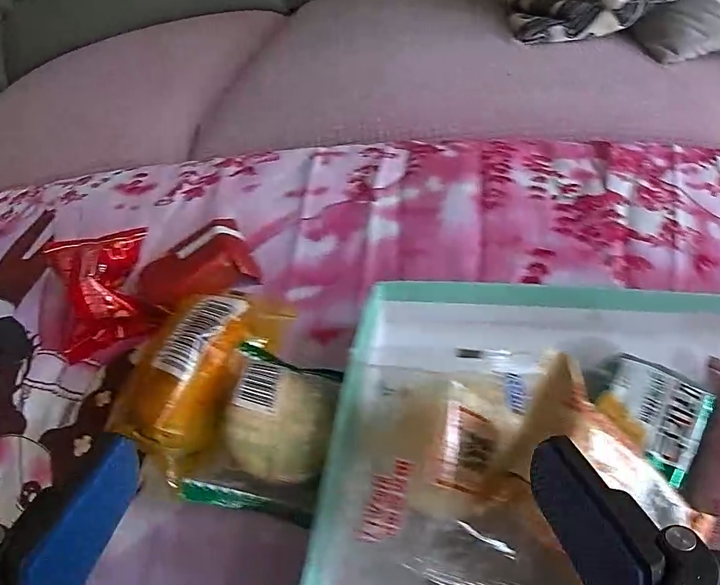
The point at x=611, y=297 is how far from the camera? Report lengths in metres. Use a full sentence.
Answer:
The point at x=611, y=297 sits 0.210 m from the camera.
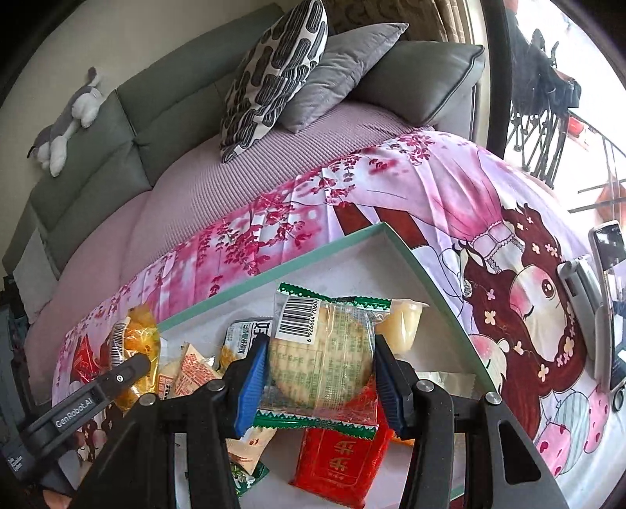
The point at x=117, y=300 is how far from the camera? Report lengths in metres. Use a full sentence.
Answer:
The point at x=117, y=300 sits 0.329 m from the camera.
